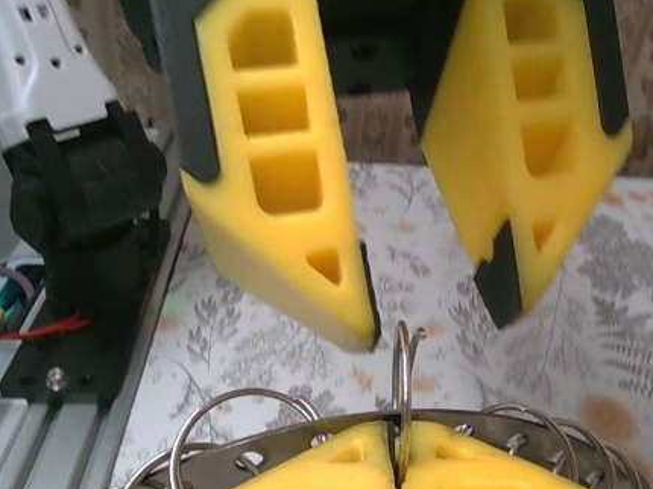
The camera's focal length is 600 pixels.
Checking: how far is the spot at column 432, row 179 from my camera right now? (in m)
0.656m, roughly.
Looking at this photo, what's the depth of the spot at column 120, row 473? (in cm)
Close to 35.8cm.
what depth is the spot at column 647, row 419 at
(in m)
I'd say 0.399m.
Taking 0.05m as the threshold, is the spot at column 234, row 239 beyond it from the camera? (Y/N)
Y.
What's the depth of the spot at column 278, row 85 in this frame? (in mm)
Close to 96mm.
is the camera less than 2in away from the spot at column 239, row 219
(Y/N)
N.
